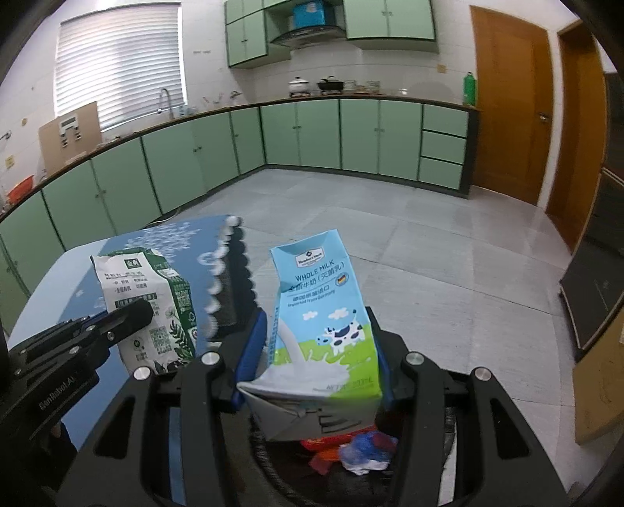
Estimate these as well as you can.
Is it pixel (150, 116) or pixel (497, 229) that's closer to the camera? pixel (497, 229)
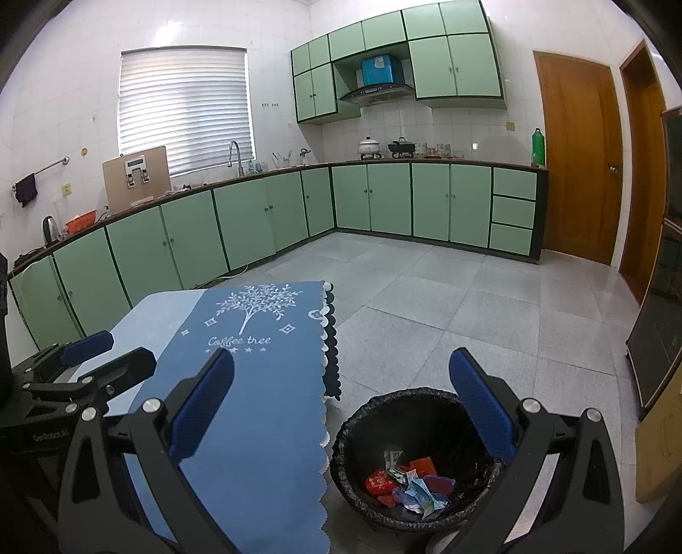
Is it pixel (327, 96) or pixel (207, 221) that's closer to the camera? pixel (207, 221)
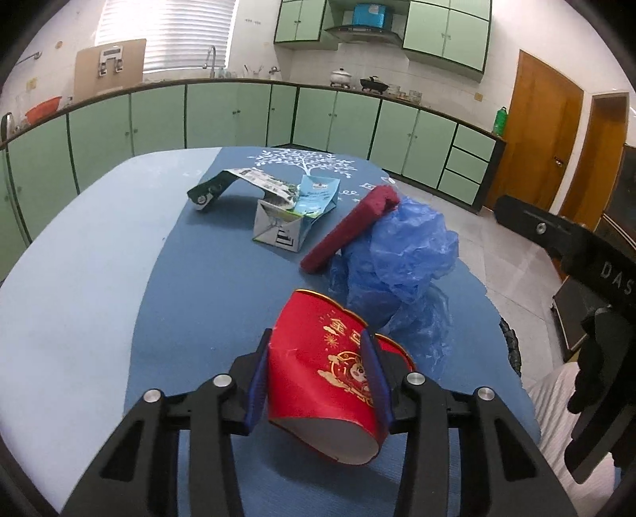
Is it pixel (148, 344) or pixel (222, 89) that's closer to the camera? pixel (148, 344)
